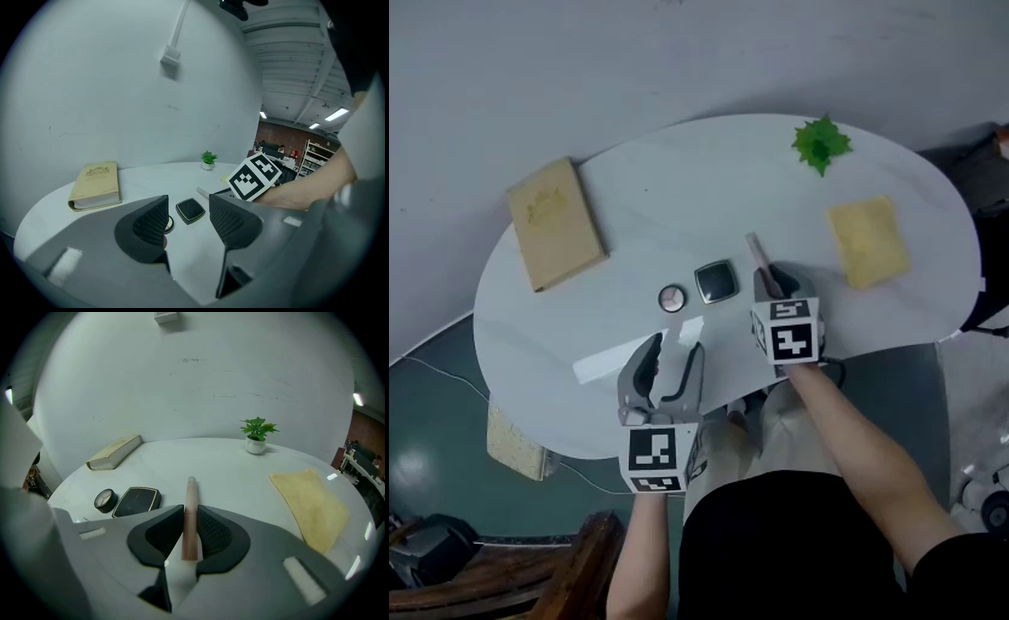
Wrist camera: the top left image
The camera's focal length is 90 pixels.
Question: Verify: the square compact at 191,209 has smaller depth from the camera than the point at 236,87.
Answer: yes

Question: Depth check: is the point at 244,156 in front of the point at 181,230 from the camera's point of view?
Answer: no

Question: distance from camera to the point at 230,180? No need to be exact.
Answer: The camera is 171 millimeters from the point at 230,180.

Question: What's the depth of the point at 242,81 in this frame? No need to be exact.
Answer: It's roughly 775 millimeters from the lens.

